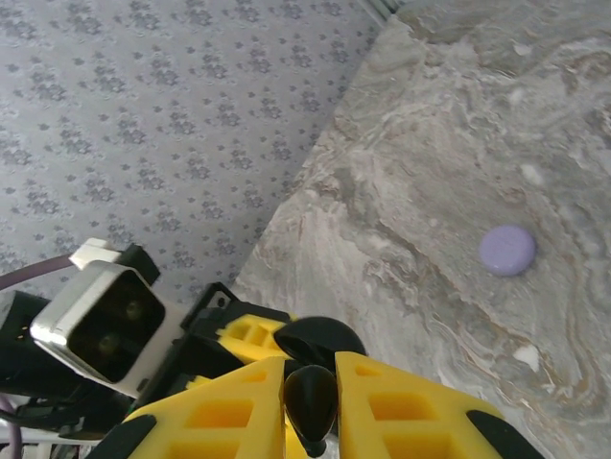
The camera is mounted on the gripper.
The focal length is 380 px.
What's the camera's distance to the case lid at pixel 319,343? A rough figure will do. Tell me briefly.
146 millimetres.
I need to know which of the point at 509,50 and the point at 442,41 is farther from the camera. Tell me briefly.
The point at 442,41 sits farther back.
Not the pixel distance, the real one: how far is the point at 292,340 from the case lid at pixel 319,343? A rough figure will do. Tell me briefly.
Somewhere around 16 millimetres.
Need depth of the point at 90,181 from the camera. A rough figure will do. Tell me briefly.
Approximately 639 millimetres.
